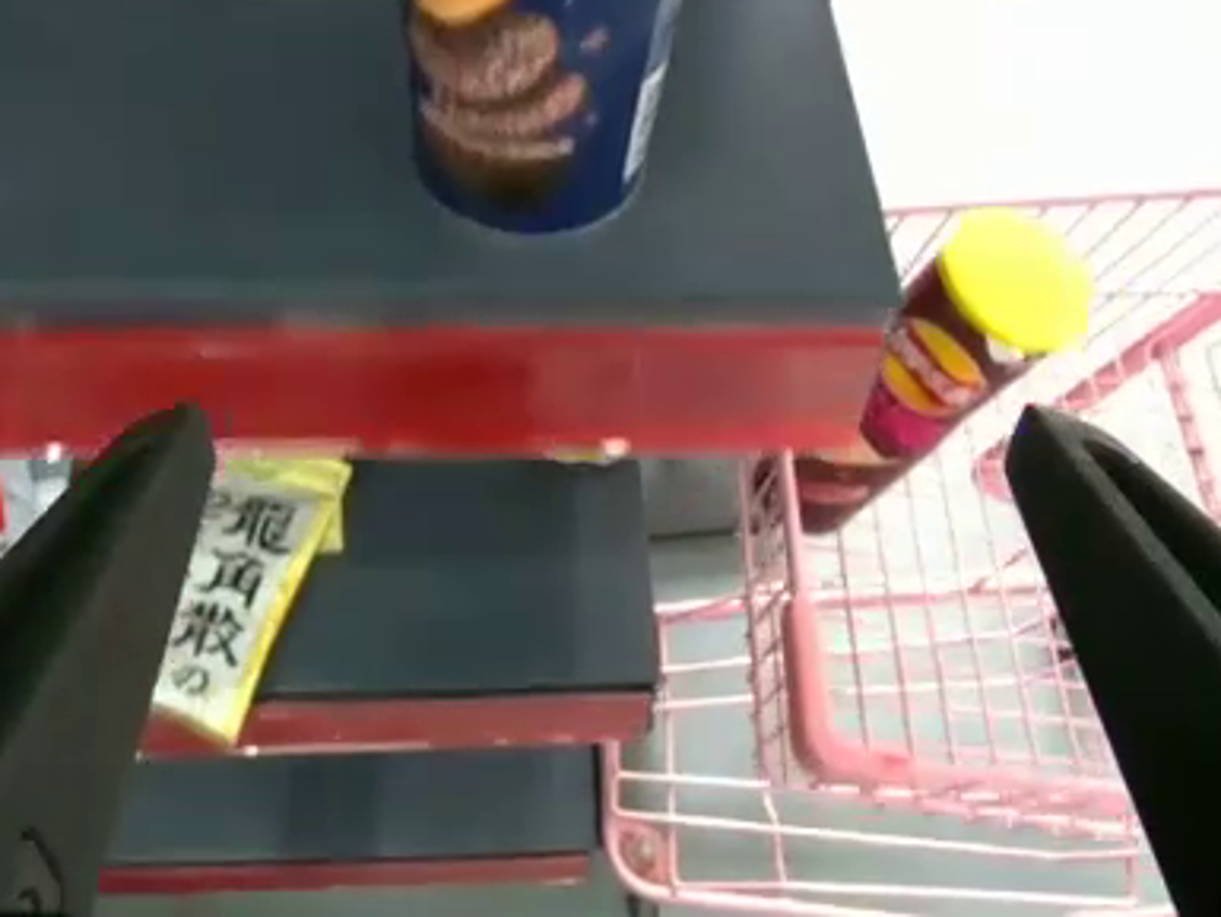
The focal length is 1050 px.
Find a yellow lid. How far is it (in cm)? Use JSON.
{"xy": [1019, 283], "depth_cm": 43.6}
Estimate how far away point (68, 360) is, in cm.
27.1
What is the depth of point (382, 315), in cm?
27.2
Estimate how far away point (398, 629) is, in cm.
66.9
